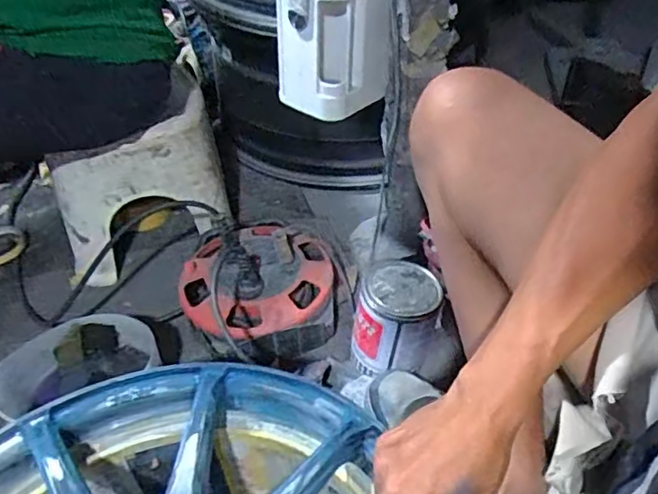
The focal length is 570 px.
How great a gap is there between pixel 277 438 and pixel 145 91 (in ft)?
1.47

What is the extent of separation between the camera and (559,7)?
1.43m

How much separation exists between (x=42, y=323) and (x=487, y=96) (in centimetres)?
69.3

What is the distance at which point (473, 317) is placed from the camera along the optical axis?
1.666 ft

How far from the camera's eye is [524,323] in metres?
0.39

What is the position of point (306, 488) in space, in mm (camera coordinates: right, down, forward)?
(-15, 185, 448)

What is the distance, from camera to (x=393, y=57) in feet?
2.15

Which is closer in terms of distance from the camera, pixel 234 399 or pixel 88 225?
pixel 234 399

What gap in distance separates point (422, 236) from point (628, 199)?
40.5 centimetres

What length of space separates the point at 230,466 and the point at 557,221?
0.40 meters

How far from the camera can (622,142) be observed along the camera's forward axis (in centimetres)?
37.2

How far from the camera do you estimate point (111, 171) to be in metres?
0.78

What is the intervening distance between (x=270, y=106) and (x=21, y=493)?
0.69m

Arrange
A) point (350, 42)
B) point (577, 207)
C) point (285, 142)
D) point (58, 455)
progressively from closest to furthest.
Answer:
1. point (577, 207)
2. point (58, 455)
3. point (350, 42)
4. point (285, 142)

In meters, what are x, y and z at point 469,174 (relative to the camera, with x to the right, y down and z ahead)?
(0.116, -0.059, 0.453)

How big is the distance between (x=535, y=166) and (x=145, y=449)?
0.42m

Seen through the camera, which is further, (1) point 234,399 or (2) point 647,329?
(1) point 234,399

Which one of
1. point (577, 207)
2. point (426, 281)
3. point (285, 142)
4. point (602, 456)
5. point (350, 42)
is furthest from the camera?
point (285, 142)

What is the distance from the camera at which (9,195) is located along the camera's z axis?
0.99 metres

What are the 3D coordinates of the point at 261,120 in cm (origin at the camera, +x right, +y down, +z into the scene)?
(-11.6, -22.9, 103.8)

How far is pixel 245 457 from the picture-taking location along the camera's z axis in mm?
574

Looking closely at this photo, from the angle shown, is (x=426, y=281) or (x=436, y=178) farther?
(x=426, y=281)

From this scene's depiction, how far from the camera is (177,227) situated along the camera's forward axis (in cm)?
94.9
